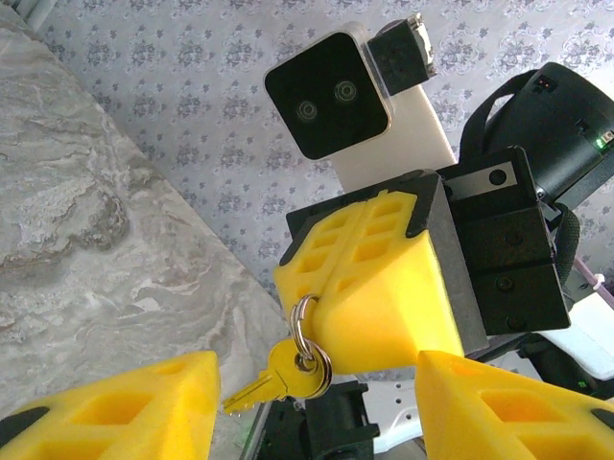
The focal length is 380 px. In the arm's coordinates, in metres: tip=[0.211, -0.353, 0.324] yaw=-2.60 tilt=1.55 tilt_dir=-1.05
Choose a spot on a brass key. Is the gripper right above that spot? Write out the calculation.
Brass key: at (279, 377)
Where the gripper would land: (317, 372)
Gap right in the picture ≈ -0.009 m
Gap up in the picture ≈ -0.005 m
Picture right, in the arm's axes = (cos(yaw), sin(yaw)) = (cos(-2.60), sin(-2.60)) = (-0.857, -0.516)
Picture up, in the arm's axes = (-sin(yaw), cos(yaw)) = (0.516, -0.857)
Move = gap right × picture right + gap up × picture up = -0.009 × (-0.857, -0.516) + (-0.005) × (0.516, -0.857) = (0.005, 0.009) m
New position = tip + move = (0.211, -0.353) + (0.005, 0.009) = (0.216, -0.344) m
Length of the move = √(0.005² + 0.009²) = 0.010 m
Lined up (within 0.02 m)? 0.010 < 0.02, so yes
